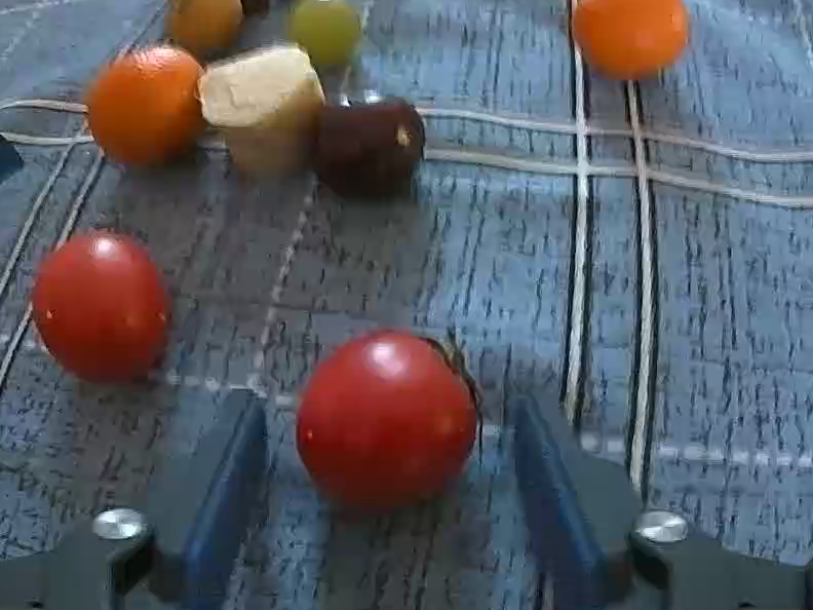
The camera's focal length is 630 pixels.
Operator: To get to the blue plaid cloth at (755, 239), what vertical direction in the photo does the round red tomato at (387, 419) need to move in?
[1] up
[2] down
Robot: 1
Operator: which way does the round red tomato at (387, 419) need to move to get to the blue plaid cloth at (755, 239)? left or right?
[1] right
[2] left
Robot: 1
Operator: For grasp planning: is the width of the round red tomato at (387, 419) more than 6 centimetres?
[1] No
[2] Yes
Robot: 1
